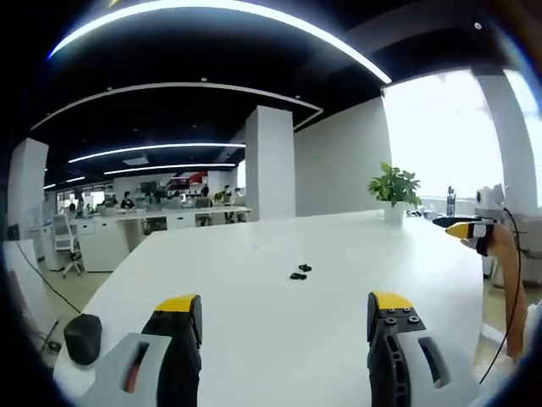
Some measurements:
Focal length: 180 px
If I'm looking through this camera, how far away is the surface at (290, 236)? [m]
~0.696 metres.
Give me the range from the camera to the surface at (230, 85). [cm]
~224.6 centimetres.
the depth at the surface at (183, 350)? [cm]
~5.0 centimetres.
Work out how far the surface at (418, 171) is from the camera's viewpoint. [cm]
~185.1 centimetres.
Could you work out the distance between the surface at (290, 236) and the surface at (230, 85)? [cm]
~275.9 centimetres.
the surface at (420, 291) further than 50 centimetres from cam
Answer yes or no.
No.
